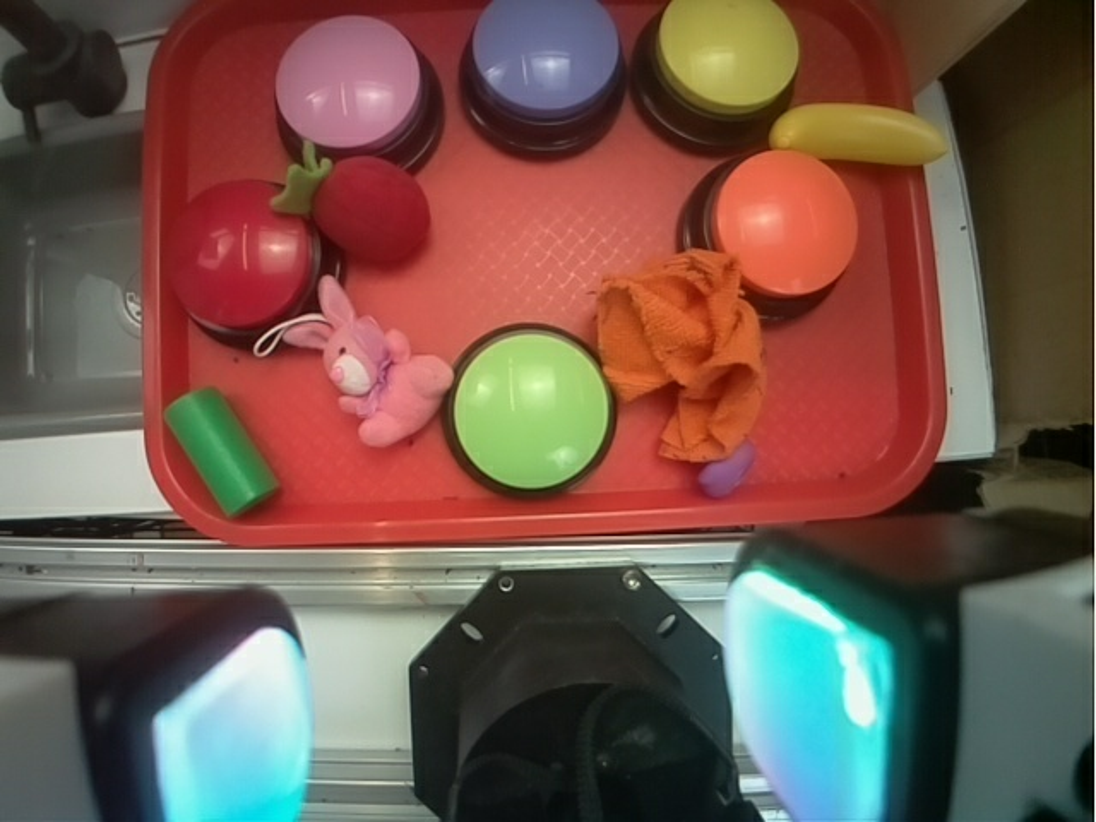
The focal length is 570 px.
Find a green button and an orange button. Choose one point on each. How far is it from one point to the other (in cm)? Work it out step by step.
Green button: at (530, 406), depth: about 25.8 cm
Orange button: at (786, 221), depth: about 25.9 cm
Difference in the image plane: about 14.8 cm
Depth difference = 25.9 - 25.8 = 0.1 cm
Straight-line distance = sqrt(difference in the image plane^2 + depth difference^2) = sqrt(14.8^2 + 0.1^2) = 14.8 cm
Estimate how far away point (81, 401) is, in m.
0.29
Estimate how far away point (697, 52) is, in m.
0.26
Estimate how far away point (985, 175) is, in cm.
29.6
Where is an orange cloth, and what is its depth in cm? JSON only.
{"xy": [684, 348], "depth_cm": 24.7}
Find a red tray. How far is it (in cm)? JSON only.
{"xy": [512, 221], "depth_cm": 29.1}
